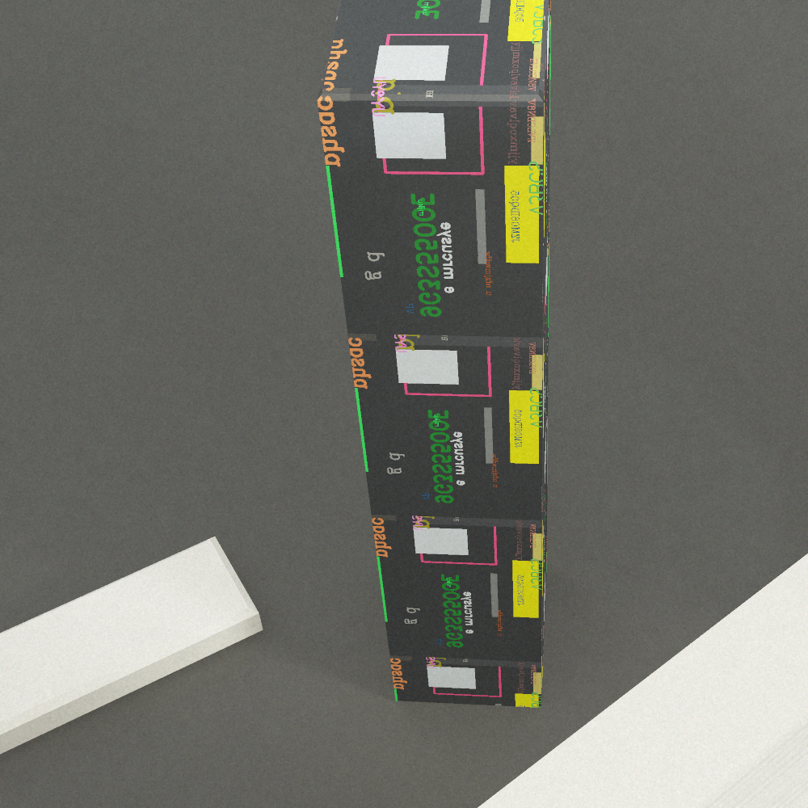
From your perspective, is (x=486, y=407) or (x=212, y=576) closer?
(x=486, y=407)

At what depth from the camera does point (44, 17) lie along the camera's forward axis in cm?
62.9

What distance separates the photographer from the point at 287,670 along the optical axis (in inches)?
16.32

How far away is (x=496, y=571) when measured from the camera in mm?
358

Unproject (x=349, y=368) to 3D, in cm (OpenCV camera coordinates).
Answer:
(-1.7, -1.1, 48.7)

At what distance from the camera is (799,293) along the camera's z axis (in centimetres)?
49.7

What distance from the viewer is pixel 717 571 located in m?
0.427

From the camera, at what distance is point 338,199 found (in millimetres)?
277

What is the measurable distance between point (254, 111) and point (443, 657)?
266 millimetres

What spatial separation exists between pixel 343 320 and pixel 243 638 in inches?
4.91

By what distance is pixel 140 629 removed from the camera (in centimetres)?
41.2

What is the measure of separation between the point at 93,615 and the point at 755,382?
20.9cm

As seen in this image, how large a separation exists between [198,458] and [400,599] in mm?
118

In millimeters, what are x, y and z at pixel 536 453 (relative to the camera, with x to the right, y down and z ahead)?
(28, 10, 325)

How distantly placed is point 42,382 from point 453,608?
184 mm

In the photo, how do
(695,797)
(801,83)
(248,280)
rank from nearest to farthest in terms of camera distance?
1. (695,797)
2. (248,280)
3. (801,83)

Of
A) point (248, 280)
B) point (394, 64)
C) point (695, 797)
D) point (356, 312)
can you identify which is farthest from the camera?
point (248, 280)

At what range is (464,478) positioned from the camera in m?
0.333

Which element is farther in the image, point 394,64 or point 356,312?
point 356,312

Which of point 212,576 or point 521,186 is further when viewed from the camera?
point 212,576

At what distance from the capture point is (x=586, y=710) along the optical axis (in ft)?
1.314

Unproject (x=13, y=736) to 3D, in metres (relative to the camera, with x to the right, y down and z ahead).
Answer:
(-0.101, 0.086, 0.399)

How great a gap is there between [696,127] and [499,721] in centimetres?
25.2
